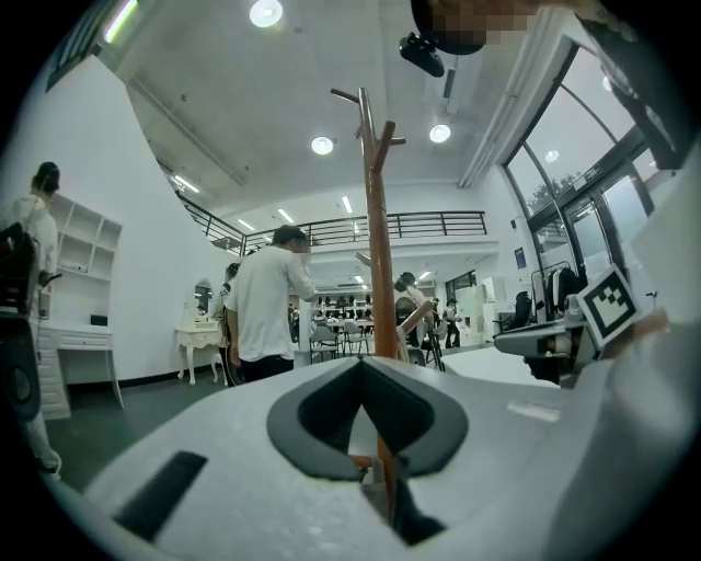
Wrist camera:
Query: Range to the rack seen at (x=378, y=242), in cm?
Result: 24.5 cm
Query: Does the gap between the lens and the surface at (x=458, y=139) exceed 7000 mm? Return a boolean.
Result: False
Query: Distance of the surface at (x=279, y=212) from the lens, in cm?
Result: 639.5 cm
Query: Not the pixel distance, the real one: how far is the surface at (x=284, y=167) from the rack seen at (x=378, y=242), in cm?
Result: 592.5 cm
